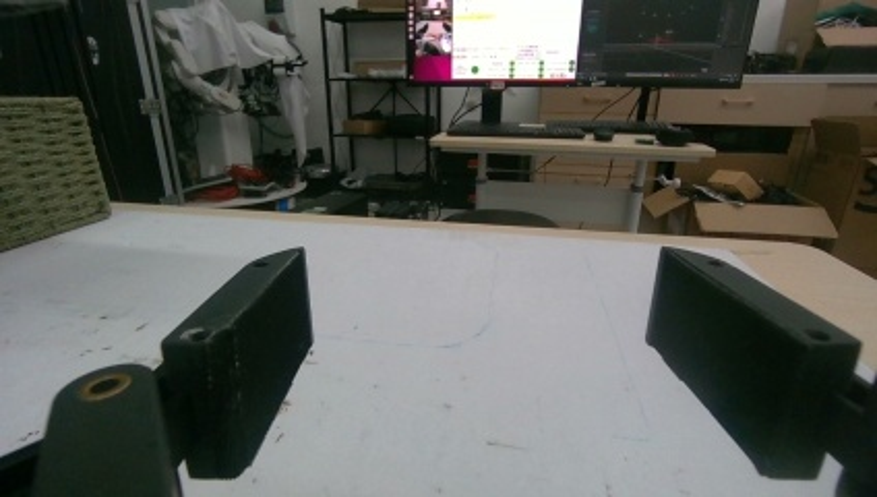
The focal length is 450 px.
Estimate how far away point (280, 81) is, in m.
2.948
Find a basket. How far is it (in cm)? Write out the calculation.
Location: (48, 164)
Edge pixels: (54, 98), (54, 232)
Apparent size = 232 - 98 = 134 px
Real size ≈ 12.5 cm
Distance from the camera = focal length * real size / apparent size = 450 * 12.5 / 134 = 42.0 cm
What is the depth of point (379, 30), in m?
3.096
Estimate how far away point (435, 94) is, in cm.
311.6
